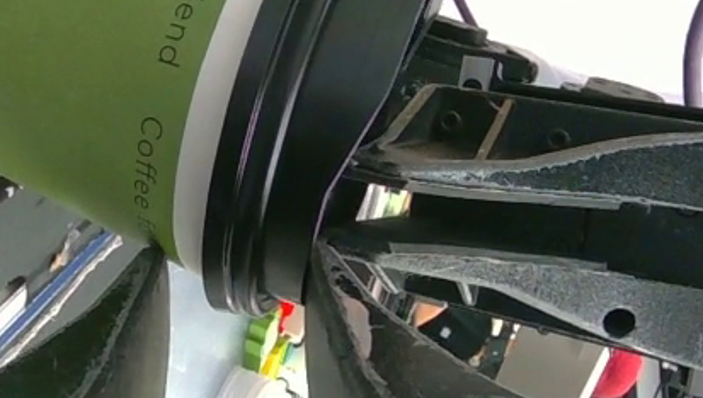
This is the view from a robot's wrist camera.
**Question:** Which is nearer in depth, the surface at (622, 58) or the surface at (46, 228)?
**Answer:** the surface at (46, 228)

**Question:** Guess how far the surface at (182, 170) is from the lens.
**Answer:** approximately 4.6 in

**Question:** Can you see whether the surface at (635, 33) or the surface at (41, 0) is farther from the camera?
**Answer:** the surface at (635, 33)

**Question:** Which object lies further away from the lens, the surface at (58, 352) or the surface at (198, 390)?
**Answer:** the surface at (198, 390)

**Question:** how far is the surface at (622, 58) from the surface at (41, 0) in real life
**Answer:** approximately 28.9 in

